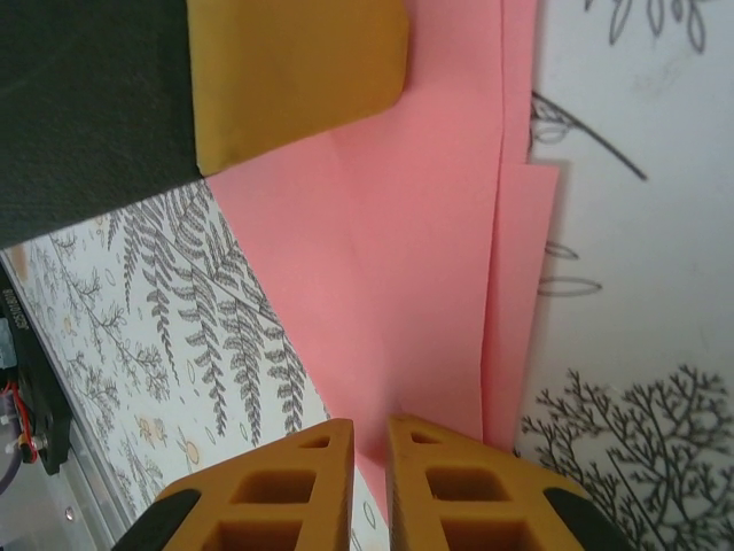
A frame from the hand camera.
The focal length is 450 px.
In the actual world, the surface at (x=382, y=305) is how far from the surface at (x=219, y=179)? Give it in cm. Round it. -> My estimate is 6 cm.
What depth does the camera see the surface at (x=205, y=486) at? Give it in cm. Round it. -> Depth: 7 cm.
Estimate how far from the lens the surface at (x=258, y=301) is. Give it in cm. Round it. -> Roughly 12 cm.
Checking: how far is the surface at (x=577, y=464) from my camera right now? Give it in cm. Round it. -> It's roughly 7 cm from the lens.
